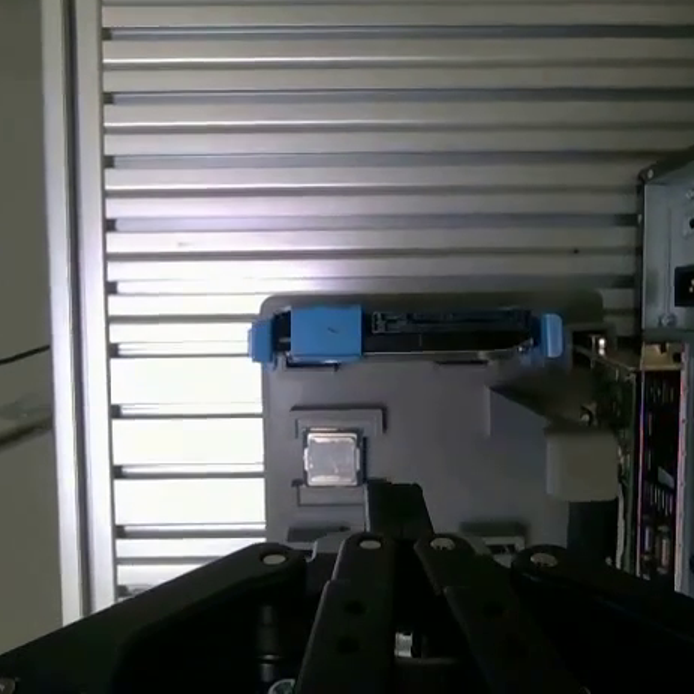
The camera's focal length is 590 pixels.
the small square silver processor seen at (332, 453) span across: 0.034 m
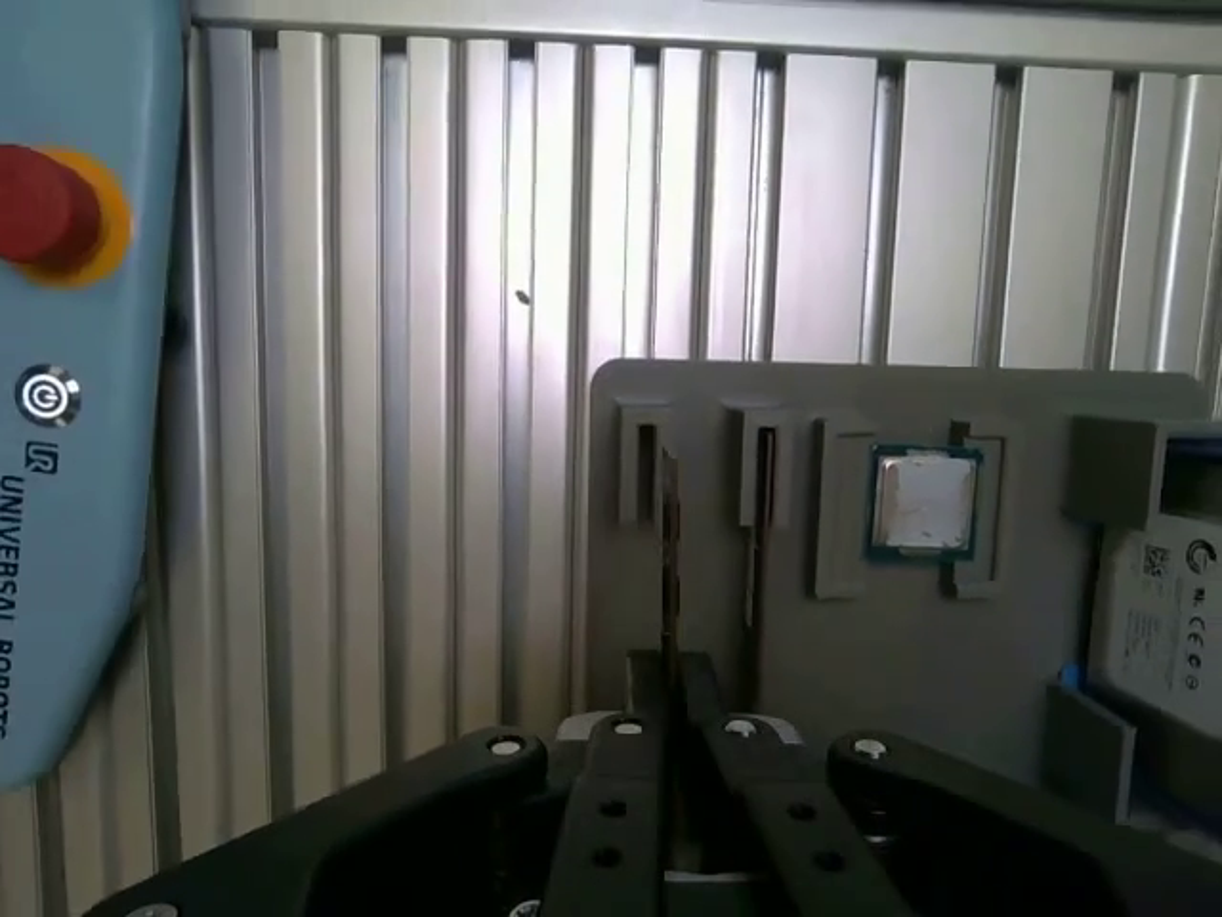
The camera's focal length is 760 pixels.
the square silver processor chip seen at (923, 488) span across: 0.032 m
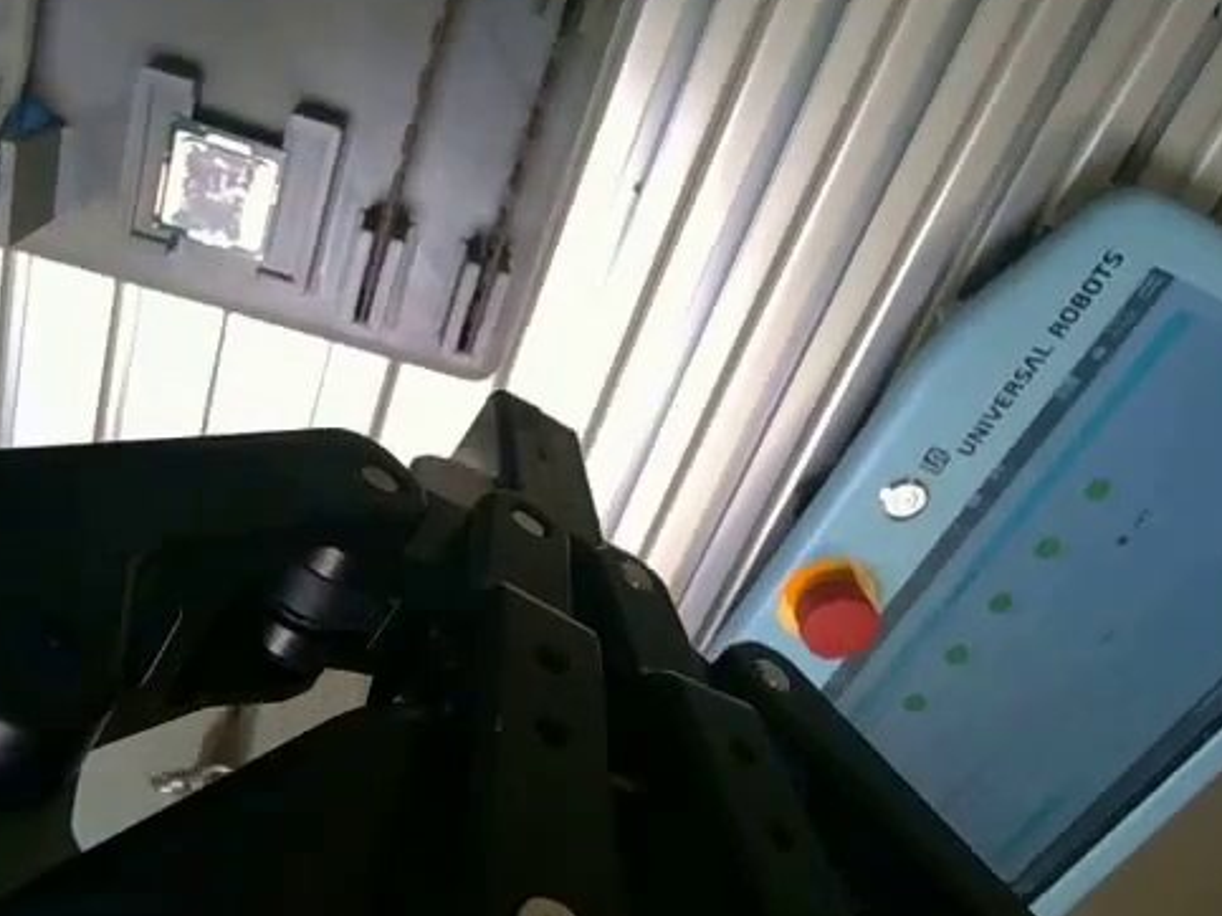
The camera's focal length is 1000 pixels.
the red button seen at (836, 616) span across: 0.028 m
